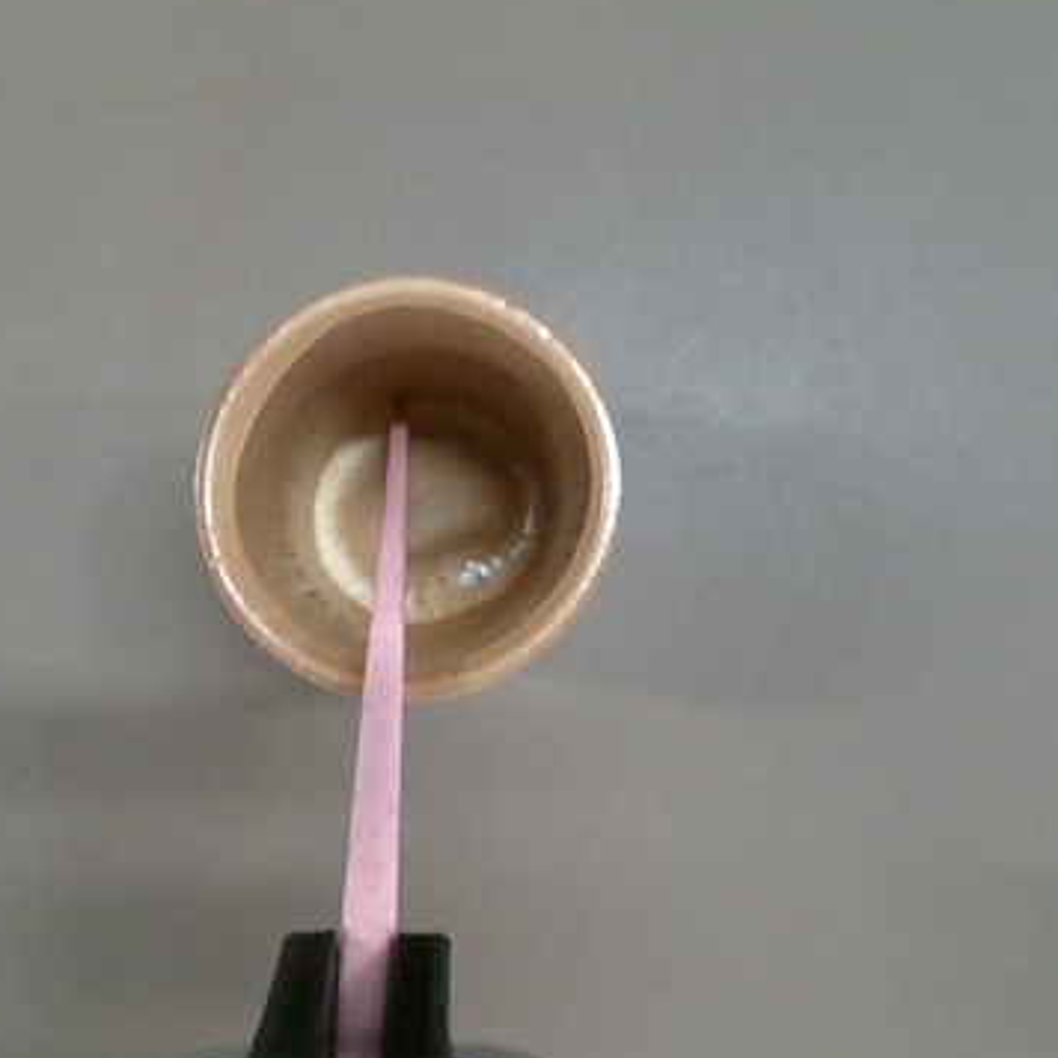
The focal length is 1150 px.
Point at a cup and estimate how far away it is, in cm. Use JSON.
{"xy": [509, 518], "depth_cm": 33.5}
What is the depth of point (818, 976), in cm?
34.4
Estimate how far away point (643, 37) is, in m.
0.338
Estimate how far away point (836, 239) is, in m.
0.338
